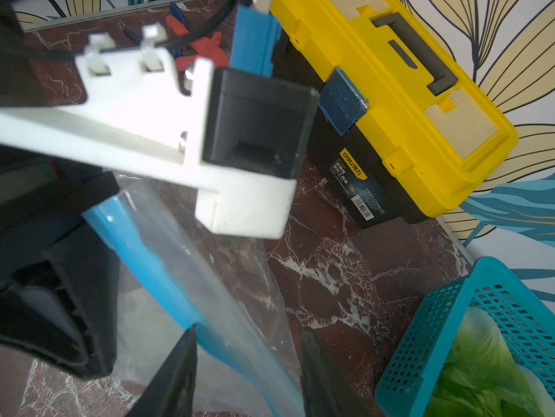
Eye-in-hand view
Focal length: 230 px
Question: Horizontal and vertical move so the jaws point at the blue zip strip located at (151,275)?
Answer: Left by 34 millimetres, up by 31 millimetres.

Question: Guess how far the blue zip strip located at (151,275) is from the lens.
Answer: 82 millimetres.

